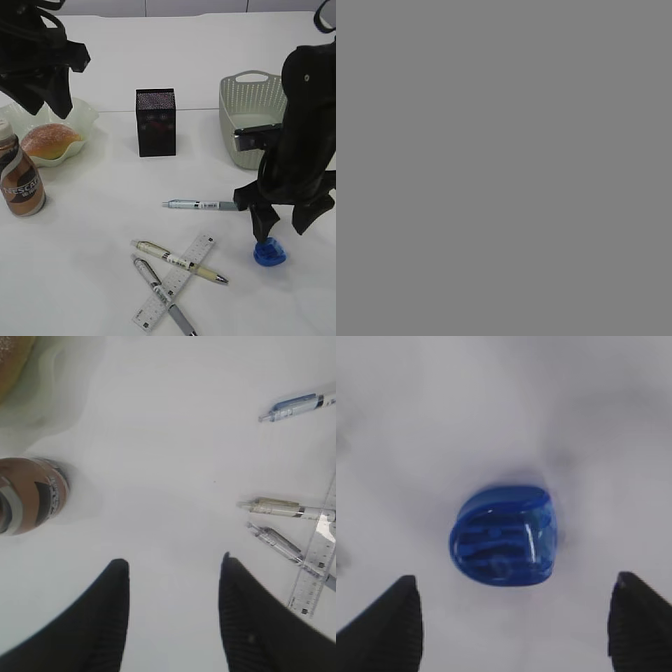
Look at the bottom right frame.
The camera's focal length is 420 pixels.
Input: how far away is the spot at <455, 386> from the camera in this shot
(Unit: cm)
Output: about 15.3 cm
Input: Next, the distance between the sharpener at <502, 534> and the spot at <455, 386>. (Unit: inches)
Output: about 2.3 in
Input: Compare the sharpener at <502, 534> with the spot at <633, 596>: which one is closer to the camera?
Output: the spot at <633, 596>
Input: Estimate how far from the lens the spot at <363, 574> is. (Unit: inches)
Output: about 7.4 in
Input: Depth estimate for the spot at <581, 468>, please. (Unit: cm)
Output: about 16.2 cm
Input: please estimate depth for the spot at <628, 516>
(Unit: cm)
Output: about 16.8 cm
